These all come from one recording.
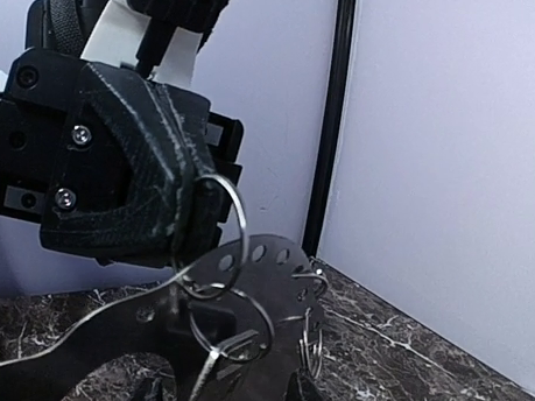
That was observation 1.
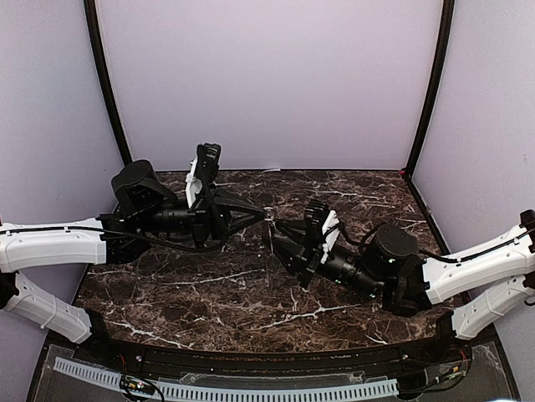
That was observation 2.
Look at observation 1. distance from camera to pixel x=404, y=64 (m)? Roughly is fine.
~0.75 m
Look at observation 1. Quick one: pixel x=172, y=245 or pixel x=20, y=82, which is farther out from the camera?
pixel x=20, y=82
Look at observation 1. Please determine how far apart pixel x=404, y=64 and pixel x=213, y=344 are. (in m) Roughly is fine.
~0.79 m
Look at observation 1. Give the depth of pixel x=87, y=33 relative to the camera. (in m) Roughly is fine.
~0.18 m
